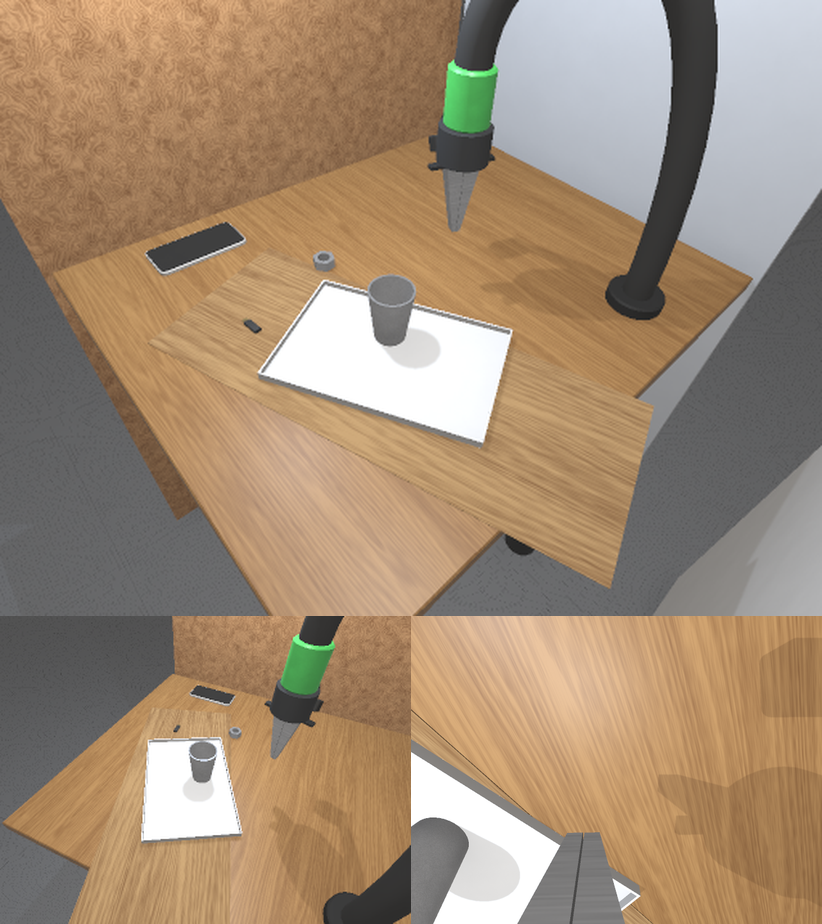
Which sits closer to the camera, point (502, 731) or the tray at (494, 845), in this frame?
Answer:
point (502, 731)
How much distance separates the camera from point (434, 700)? Report lengths in centimeters. No need to be exact. Just the number.
Answer:
19
Tell me the distance from the viewpoint to point (440, 882). Report lengths in centimeters. No need to be exact. Just the number.
Answer:
19
quick q: point (507, 634) under 40 cm from the cam? Reply YES or NO.
Answer:
YES
Checking: how far is the tray at (494, 845) from point (502, 731)? Report lengths in centimeters. No need to be exact. Just the number.
Answer:
10
What's the spatial distance between point (434, 700) and point (651, 638)? Report lengths in centimeters. No need to be exact. Just the number.
Answer:
15
